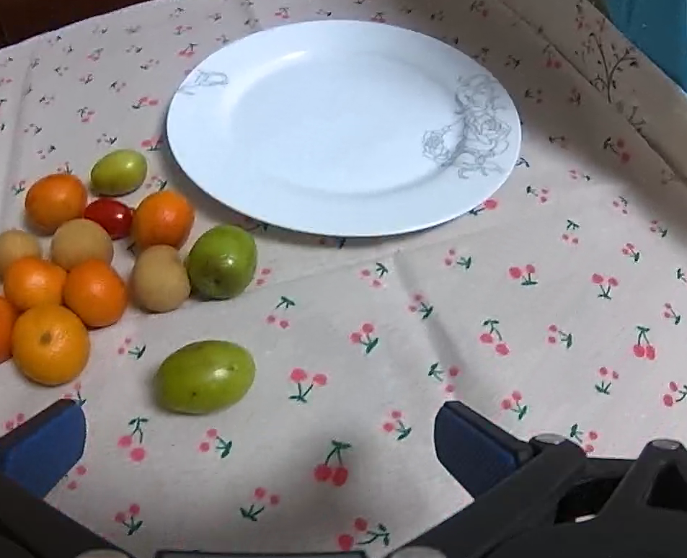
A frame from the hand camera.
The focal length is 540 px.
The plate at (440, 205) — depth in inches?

Roughly 10.1 inches.

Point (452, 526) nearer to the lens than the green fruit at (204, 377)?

Yep.

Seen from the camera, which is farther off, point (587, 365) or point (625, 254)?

Point (625, 254).

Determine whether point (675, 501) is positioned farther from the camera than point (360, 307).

Nope.

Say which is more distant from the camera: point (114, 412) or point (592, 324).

Point (592, 324).

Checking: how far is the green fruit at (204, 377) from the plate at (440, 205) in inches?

Roughly 5.5 inches.

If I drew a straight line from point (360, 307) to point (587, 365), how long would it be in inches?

Roughly 4.1 inches.

